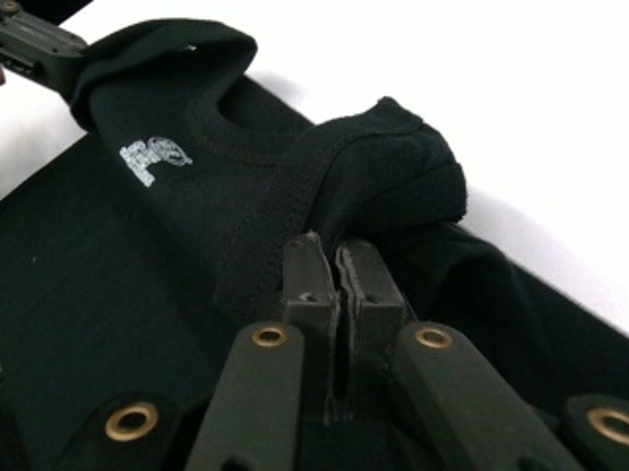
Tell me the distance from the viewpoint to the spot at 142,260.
about 230 mm
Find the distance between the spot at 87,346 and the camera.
about 211 mm
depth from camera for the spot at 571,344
about 155 mm
